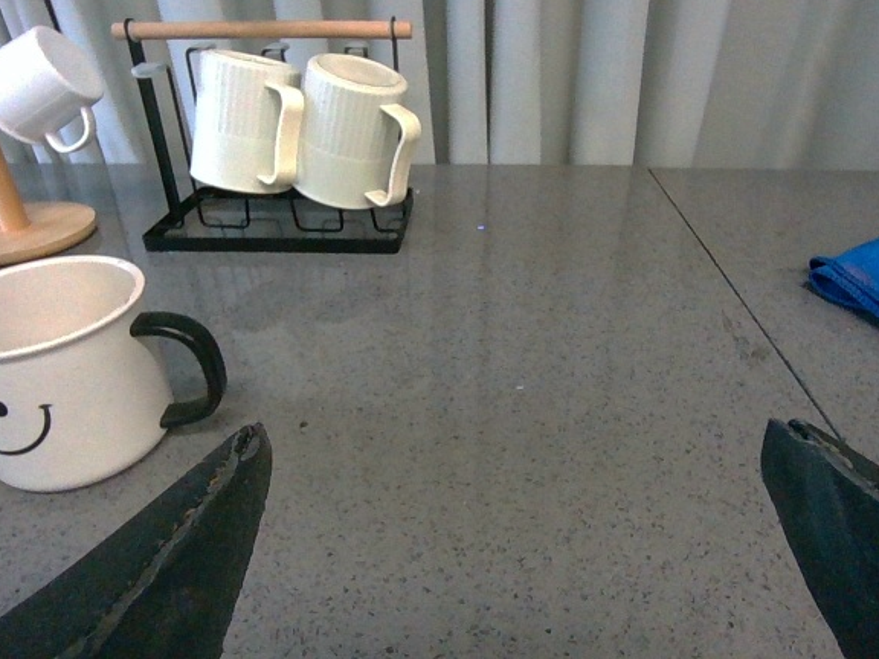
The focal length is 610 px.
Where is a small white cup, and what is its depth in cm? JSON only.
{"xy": [249, 102], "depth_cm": 44.2}
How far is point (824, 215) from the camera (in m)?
0.58
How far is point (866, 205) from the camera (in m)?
0.60
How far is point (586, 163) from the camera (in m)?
0.73
